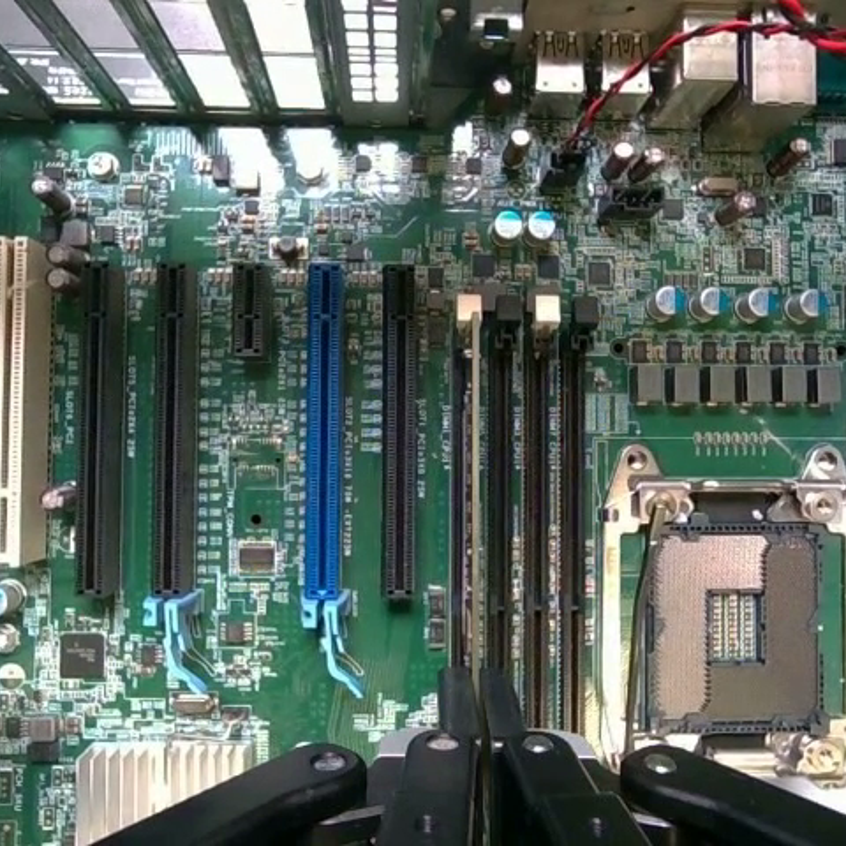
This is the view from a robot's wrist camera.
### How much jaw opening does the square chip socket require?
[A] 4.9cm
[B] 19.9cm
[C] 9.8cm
A

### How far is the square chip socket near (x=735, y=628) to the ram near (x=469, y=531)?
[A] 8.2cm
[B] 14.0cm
A

